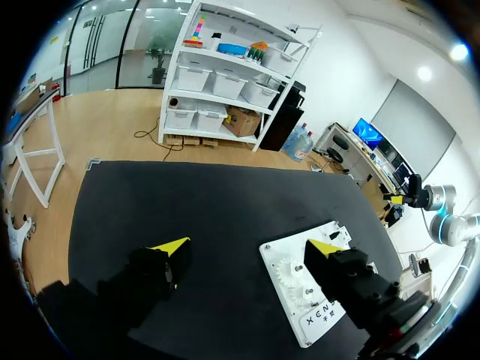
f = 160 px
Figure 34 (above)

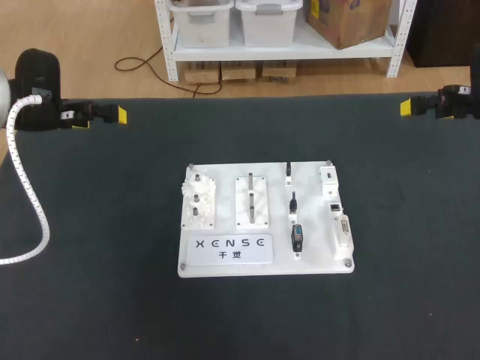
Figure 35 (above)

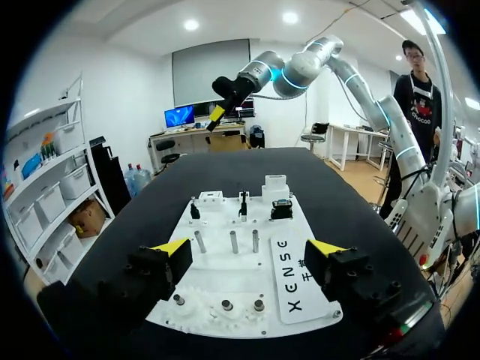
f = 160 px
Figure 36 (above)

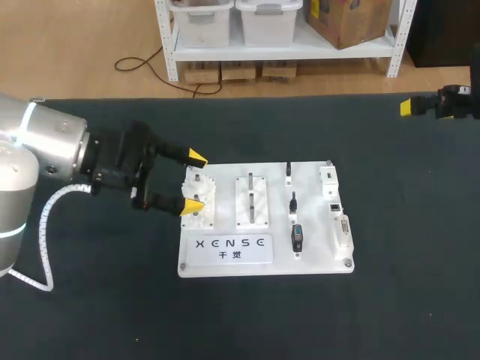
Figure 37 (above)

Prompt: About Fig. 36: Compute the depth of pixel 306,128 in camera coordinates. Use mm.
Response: 2736 mm

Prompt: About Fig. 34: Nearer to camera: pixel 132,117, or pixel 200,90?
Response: pixel 200,90

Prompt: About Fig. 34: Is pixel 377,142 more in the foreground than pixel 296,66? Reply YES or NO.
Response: NO

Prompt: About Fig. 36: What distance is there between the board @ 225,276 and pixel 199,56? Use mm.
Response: 3623 mm

